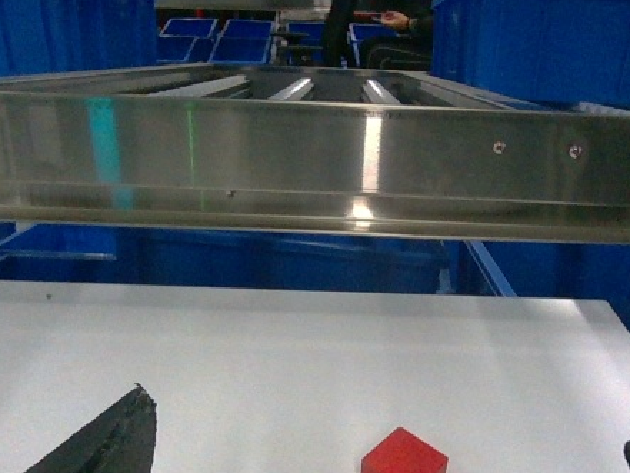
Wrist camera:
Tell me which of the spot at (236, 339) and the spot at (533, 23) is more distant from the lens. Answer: the spot at (533, 23)
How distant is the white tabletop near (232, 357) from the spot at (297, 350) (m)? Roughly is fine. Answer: 0.05 m
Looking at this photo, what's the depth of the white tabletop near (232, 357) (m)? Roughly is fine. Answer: 0.45 m
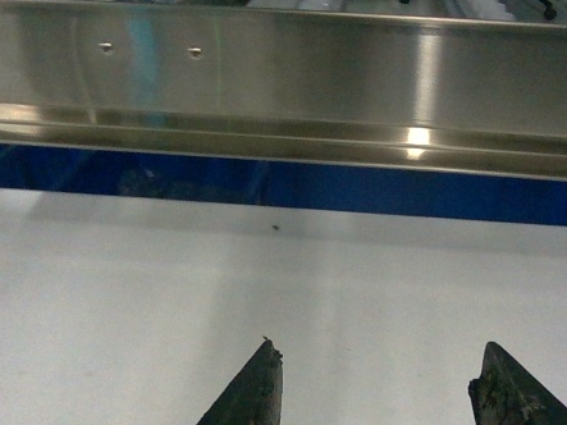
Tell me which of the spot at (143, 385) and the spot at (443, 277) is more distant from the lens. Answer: the spot at (443, 277)
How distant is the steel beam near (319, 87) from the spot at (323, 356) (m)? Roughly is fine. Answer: 0.18 m
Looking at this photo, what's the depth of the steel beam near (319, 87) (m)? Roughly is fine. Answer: 0.34 m
